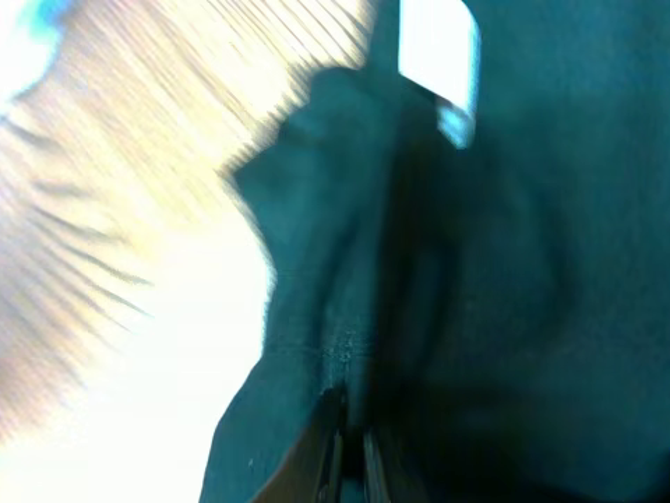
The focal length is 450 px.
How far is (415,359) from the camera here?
0.576ft

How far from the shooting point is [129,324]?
0.765 ft

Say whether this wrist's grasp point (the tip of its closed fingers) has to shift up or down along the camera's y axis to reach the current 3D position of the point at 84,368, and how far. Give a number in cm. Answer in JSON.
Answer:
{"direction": "down", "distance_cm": 2.7}

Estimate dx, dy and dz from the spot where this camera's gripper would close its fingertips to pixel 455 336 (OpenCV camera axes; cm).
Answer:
(4.3, -0.2, 7.9)

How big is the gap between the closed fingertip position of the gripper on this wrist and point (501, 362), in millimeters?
94

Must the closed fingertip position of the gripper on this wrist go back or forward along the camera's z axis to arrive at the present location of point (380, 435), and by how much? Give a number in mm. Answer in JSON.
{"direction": "back", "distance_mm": 24}

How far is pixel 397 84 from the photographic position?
0.606 feet

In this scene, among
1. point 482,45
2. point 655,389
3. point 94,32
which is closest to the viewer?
point 655,389

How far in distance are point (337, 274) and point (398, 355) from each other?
4.0 centimetres

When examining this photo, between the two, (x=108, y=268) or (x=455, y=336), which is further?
(x=108, y=268)

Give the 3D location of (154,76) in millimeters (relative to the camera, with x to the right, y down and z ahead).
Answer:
(-88, -85, 223)

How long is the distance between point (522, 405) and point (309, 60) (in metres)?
0.165

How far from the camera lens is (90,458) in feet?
0.800

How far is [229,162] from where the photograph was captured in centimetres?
21.2

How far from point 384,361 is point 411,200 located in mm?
64

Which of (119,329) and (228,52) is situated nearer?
(228,52)

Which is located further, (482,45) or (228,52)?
(228,52)

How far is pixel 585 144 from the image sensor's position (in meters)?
0.163

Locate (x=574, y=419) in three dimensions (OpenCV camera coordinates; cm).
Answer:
(8.6, 6.1, 15.9)

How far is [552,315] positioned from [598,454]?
0.051 m

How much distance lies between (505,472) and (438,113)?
14.0 centimetres

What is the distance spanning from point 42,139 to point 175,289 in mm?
113

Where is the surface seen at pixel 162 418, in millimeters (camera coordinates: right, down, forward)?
(-86, 83, 229)

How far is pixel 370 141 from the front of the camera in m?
0.186

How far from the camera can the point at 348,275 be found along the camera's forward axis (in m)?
0.183

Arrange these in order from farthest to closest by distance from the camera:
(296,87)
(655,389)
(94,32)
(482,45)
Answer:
(94,32) → (296,87) → (482,45) → (655,389)

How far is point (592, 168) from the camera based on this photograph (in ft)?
0.530
